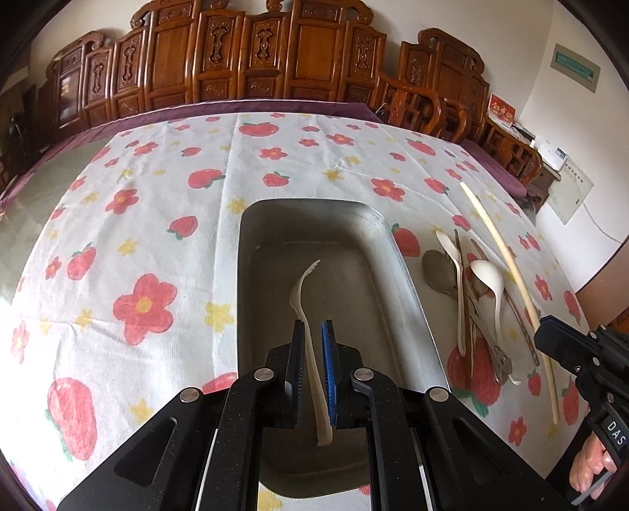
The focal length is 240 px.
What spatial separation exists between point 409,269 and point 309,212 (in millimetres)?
124

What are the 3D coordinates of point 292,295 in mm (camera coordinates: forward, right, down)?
(205, -19, 24)

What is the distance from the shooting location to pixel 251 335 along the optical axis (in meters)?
0.179

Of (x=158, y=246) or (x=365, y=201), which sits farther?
(x=365, y=201)

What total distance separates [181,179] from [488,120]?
5.676ft

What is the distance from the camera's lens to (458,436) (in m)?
0.049

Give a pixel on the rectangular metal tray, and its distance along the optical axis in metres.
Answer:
(409, 283), 0.167 metres

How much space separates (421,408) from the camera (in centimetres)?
6.6

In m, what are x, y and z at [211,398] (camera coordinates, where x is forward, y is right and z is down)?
(0.070, -0.036, 0.046)

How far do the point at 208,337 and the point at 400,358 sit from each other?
15.4 cm

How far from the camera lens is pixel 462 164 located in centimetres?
50.5

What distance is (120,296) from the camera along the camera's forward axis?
0.570ft

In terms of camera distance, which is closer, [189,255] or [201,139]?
[189,255]

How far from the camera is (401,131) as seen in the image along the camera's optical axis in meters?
0.548

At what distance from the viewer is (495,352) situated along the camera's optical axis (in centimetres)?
18.8

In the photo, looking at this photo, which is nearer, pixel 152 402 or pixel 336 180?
pixel 152 402

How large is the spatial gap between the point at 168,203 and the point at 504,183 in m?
1.226

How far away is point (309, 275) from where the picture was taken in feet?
0.724
